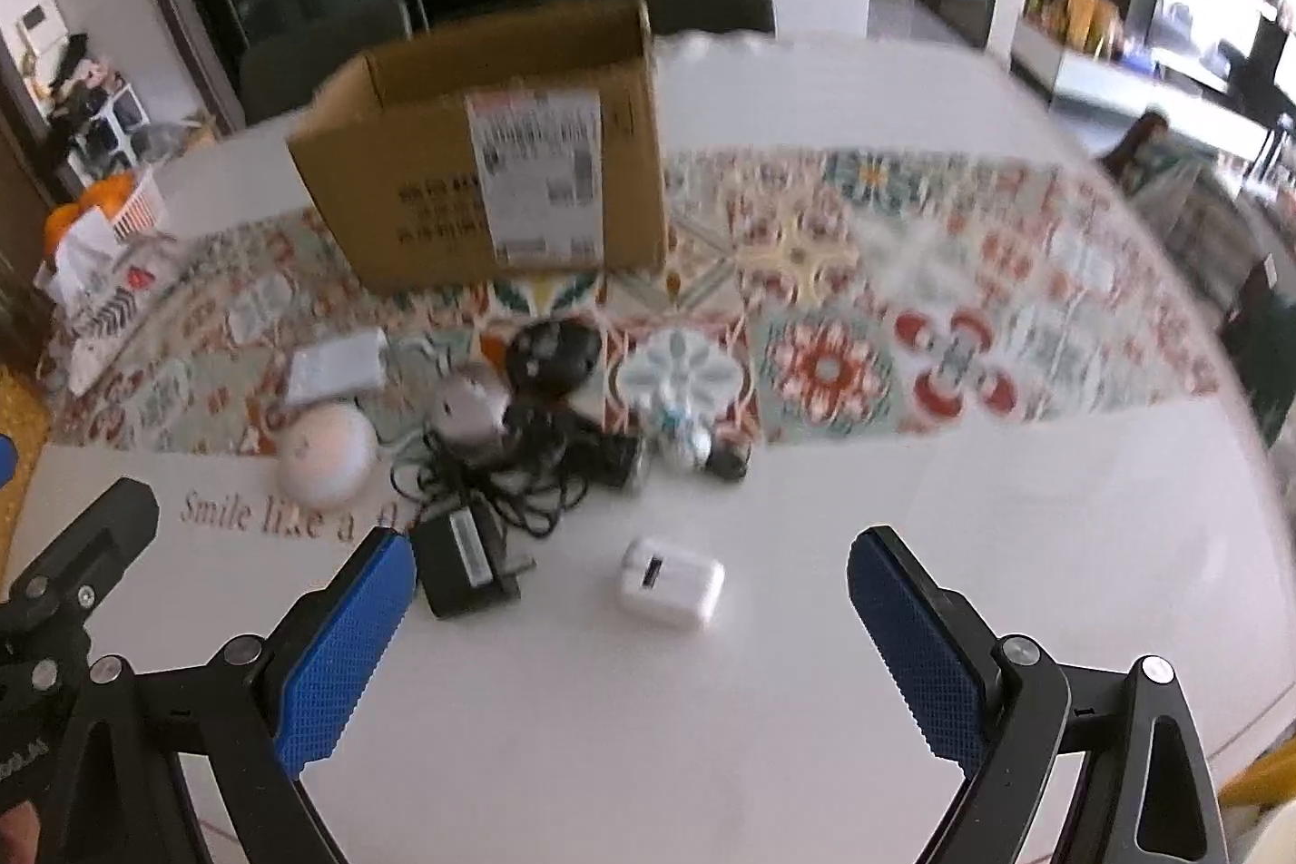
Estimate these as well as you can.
> need distance the white round puck seen at (326,451) to the patterned runner seen at (896,315)
Answer in inches. A rough figure will do.
Roughly 15 inches.
> Which object lies further away from the lens, the white round puck or the white charger cube?
The white round puck.
